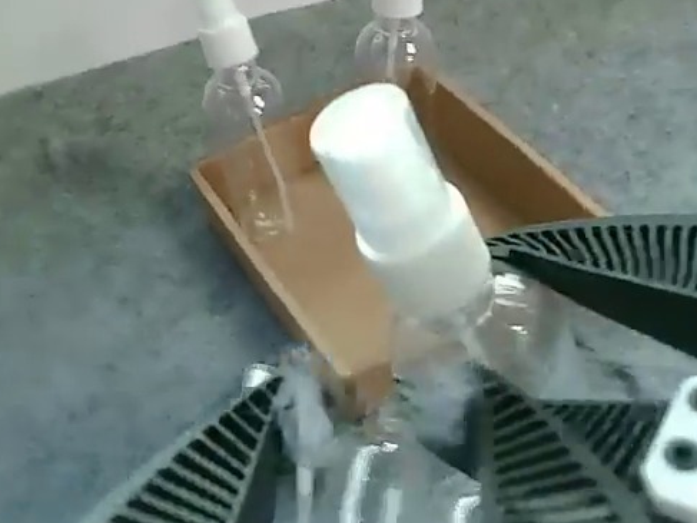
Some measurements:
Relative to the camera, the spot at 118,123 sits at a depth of 402 mm.
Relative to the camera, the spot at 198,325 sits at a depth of 321 mm.
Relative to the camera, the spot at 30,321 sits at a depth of 328 mm.
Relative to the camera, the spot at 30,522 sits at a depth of 275 mm.
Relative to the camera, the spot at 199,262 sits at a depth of 342 mm.
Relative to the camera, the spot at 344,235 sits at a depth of 345 mm.
